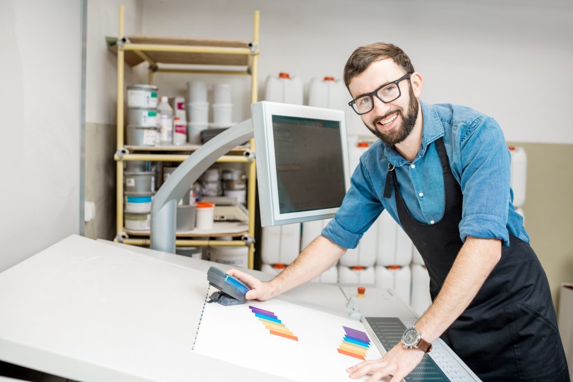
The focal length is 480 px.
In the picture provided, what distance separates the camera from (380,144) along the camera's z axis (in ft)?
4.69

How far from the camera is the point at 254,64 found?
2418mm

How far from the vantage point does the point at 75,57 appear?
1.54 meters

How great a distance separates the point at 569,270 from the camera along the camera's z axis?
3354mm

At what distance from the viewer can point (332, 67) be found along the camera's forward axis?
314 centimetres

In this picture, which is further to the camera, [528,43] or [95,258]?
[528,43]

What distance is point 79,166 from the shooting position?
1.59 m

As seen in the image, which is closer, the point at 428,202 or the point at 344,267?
the point at 428,202

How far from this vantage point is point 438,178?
4.20 ft

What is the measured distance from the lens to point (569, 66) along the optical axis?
10.8ft

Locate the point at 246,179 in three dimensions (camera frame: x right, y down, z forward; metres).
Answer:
(-0.25, -0.07, 2.94)

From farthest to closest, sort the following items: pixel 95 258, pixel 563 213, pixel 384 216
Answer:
pixel 563 213 → pixel 384 216 → pixel 95 258

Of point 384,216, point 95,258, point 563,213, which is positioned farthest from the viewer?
point 563,213

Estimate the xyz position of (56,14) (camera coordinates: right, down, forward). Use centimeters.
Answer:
(-66, -51, 137)

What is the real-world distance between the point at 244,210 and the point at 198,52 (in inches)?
35.0

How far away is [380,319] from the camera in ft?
4.44

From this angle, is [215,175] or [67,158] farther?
[215,175]

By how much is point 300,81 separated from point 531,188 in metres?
1.77

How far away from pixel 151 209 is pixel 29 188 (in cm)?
41

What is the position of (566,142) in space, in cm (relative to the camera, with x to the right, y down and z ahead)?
(193, -33, 330)

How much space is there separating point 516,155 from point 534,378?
2005mm

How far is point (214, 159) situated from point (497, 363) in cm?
99

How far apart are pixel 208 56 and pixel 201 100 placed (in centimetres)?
25
